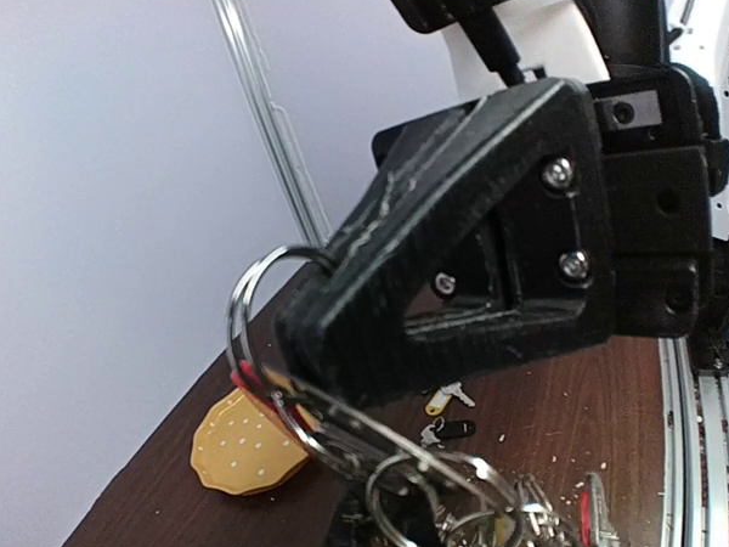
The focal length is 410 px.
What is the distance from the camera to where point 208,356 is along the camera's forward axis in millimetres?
698

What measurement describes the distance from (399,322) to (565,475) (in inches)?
15.25

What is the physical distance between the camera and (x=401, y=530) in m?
0.072

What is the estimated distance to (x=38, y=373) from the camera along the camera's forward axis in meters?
0.434

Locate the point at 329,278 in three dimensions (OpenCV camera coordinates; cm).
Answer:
(-0.5, 0.1, 6.1)

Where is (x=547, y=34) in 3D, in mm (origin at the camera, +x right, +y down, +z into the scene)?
(51, -69, 95)

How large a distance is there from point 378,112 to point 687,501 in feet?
2.418

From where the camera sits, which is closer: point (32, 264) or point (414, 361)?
point (414, 361)

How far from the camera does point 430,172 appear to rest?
7.1 centimetres

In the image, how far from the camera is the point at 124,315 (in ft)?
1.844

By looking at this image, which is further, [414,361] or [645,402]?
[645,402]

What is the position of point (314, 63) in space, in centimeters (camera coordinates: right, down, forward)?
(-9.9, -40.1, 71.0)

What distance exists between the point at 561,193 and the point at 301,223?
34.30 inches

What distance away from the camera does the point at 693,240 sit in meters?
0.077

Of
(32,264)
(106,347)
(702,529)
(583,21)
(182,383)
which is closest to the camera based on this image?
(583,21)

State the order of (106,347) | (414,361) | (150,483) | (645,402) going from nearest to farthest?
(414,361), (645,402), (150,483), (106,347)

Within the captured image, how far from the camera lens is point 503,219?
91 millimetres

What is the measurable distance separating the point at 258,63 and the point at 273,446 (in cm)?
71.4

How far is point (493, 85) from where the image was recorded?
0.356 feet

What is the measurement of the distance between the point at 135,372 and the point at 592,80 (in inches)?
26.52

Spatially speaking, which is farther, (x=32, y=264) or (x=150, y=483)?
(x=150, y=483)

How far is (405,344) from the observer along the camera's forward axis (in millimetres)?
62

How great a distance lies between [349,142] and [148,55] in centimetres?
41.9
